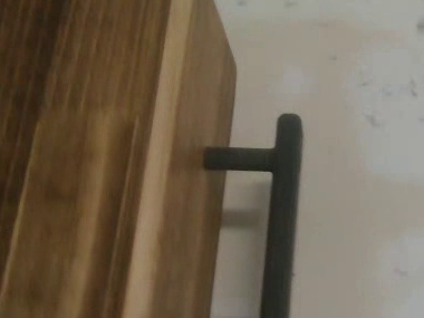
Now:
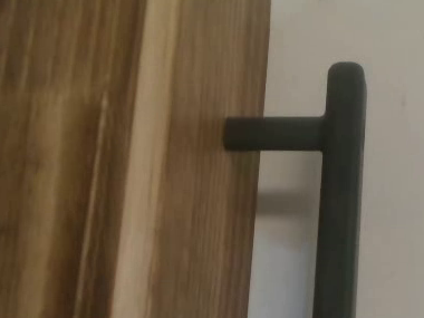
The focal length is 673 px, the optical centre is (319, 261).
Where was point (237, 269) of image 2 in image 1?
[206, 259]
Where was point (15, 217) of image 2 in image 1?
[74, 188]
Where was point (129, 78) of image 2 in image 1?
[152, 108]
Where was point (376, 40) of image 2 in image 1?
[311, 107]
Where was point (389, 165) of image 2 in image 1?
[319, 193]
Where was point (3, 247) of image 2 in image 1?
[66, 206]
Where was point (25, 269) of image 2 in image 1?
[80, 220]
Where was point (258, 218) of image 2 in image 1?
[221, 228]
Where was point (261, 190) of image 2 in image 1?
[224, 208]
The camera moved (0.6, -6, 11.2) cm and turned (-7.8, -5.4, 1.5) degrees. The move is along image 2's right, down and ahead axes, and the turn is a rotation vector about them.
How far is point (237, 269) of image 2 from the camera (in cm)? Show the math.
In image 1: (206, 259)
Lens distortion: small
With the camera's turn undone = (206, 259) rotated by (7.8, 5.4, -1.5) degrees = (269, 169)
Parallax in y = 169 − 269 = -100 px
Pixels from centre = 169 − 261 = -92 px
Depth = (focal length × move down − pixels from centre × move ahead) ÷ parallax = (673 × (-6) − (-92) × 11.2) ÷ (-100) = (-4038 − (-1030.4)) ÷ (-100) = -3007.6 ÷ (-100) = 30.1 cm
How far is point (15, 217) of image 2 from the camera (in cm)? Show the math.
In image 1: (74, 188)
Lens distortion: small
With the camera's turn undone = (74, 188) rotated by (7.8, 5.4, -1.5) degrees = (136, 103)
Parallax in x = 136 − 15 = 121 px
Pixels from centre = 136 − 319 = -183 px
Depth = (focal length × move right − pixels from centre × move ahead) ÷ parallax = (673 × 0.6 − (-183) × 11.2) ÷ 121 = (403.8 − (-2049.6)) ÷ 121 = 2453.4 ÷ 121 = 20.3 cm
